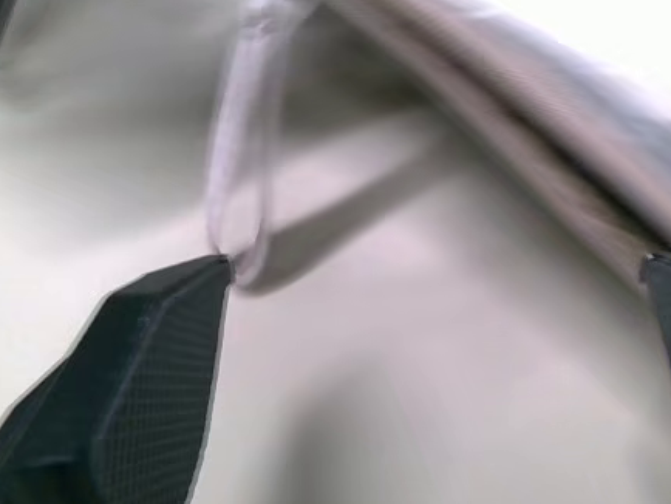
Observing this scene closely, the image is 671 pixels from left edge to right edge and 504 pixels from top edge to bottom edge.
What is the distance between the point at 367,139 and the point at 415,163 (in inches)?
0.65

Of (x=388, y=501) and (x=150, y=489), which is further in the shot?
(x=388, y=501)

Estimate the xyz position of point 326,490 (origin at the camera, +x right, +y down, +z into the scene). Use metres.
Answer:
(-0.002, 0.048, 0.123)

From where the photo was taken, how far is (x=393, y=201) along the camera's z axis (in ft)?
0.588

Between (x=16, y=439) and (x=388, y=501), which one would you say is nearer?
(x=16, y=439)

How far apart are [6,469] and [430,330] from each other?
4.31 inches

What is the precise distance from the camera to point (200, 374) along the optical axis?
0.290 feet

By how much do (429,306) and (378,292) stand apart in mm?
14

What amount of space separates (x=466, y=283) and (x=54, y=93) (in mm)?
125

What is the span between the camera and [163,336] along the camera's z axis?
2.85 inches

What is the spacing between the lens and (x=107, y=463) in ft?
0.201

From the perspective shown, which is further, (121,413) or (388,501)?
(388,501)

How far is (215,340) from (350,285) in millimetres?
67

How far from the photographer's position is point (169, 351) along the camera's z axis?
7.5 centimetres

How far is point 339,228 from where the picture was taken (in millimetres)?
171

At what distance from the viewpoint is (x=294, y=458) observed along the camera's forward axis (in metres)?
0.125

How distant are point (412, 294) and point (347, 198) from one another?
3.6cm

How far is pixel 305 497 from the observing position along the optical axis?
12.1 centimetres

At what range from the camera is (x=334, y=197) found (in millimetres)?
177

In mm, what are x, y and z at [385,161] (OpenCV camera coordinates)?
(16, -28, 187)

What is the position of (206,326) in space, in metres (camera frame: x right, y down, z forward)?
(-0.018, 0.011, 0.089)
